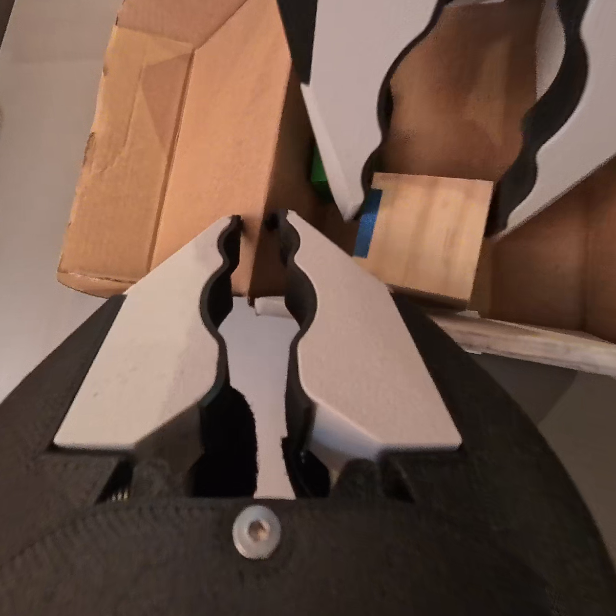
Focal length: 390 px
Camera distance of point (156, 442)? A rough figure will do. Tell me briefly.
Point (156, 442) lies at roughly 6 cm from the camera.
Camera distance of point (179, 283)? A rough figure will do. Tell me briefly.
Point (179, 283) lies at roughly 9 cm from the camera.
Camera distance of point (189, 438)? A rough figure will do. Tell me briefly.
Point (189, 438) lies at roughly 7 cm from the camera.
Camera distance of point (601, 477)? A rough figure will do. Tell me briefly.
Point (601, 477) lies at roughly 15 cm from the camera.
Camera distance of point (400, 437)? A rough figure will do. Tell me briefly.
Point (400, 437) lies at roughly 7 cm from the camera.
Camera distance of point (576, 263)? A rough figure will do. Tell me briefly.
Point (576, 263) lies at roughly 15 cm from the camera.
